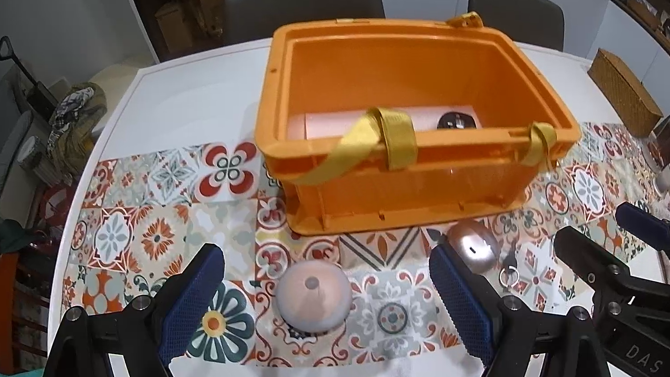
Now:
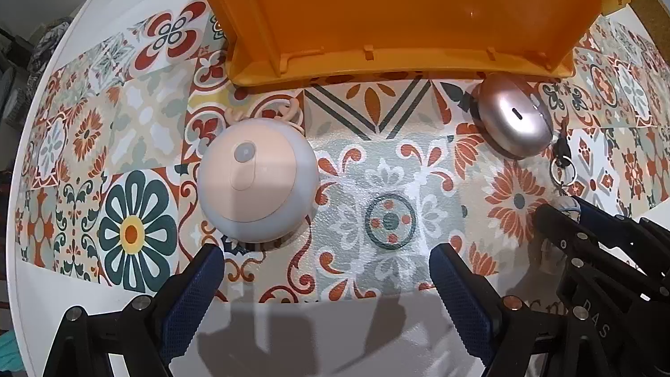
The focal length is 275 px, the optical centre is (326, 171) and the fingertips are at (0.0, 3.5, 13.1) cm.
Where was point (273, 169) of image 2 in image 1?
[329, 293]
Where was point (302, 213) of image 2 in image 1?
[343, 316]
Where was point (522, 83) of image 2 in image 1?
[479, 225]
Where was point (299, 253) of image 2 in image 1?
[338, 337]
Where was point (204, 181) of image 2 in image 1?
[281, 297]
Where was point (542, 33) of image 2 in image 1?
[499, 184]
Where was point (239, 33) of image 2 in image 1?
[301, 201]
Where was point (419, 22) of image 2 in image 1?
[413, 198]
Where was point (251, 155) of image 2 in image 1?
[316, 285]
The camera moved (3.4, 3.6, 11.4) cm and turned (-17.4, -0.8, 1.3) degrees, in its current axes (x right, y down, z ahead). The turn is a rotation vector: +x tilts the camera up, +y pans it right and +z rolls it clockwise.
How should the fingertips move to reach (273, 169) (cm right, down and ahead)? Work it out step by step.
In image 1: (329, 293)
Lens distortion: small
Without the rotation = (329, 293) rotated by (17.4, 0.8, -1.3) degrees = (334, 202)
Parallax in x = 334 − 273 = 61 px
Pixels from centre = 334 − 326 = 8 px
Depth = (focal length × move right − pixels from centre × move ahead) ÷ parallax = (275 × 3.4 − 8 × 11.4) ÷ 61 = (935 − 91.2) ÷ 61 = 843.8 ÷ 61 = 13.8 cm
Right of the camera = (x − centre x) × depth ÷ focal length = (273 − 326) × 13.8 ÷ 275 = -2.7 cm
Down from the camera = (y − centre y) × depth ÷ focal length = (169 − 171) × 13.8 ÷ 275 = -0.1 cm
From the fingertips = (right, down, depth) − fingertips = (-2.7, -0.1, 13.8) − (0.0, 3.5, 13.1) = (-2.7, -3.6, 0.7) cm
Between the fingers? no
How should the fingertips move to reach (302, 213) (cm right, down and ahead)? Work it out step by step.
In image 1: (343, 316)
Lens distortion: too large to triangulate
Depth ≈ 14.1 cm
Right of the camera = (x − centre x) × depth ÷ focal length = (302 − 326) × 14.1 ÷ 275 = -1.2 cm
Down from the camera = (y − centre y) × depth ÷ focal length = (213 − 171) × 14.1 ÷ 275 = 2.2 cm
From the fingertips = (right, down, depth) − fingertips = (-1.2, 2.2, 14.1) − (0.0, 3.5, 13.1) = (-1.2, -1.3, 1.0) cm
Between the fingers? maybe
